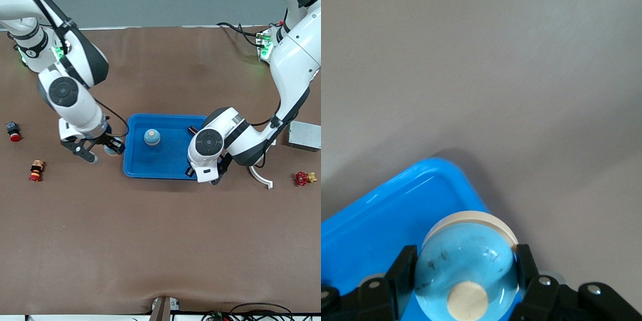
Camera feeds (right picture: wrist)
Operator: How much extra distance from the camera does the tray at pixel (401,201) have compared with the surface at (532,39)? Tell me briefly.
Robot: About 4.3 centimeters.
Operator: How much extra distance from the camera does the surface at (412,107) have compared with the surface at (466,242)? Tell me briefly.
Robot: About 16.1 centimeters.
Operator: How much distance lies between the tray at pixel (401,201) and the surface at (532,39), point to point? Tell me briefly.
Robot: approx 23.2 centimeters
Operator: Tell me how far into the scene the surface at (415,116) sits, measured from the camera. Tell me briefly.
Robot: 29.2 centimeters or so.
